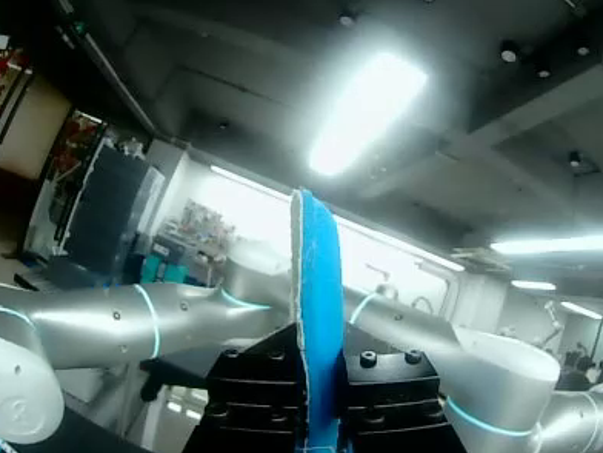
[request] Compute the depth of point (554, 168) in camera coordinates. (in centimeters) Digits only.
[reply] 292.7
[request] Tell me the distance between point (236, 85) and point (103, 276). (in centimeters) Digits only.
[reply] 354.7
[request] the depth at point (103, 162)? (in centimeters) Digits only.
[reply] 159.4
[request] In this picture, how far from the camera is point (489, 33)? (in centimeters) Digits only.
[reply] 178.2
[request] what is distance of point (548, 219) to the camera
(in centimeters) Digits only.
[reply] 378.0
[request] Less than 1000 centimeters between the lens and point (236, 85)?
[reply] yep
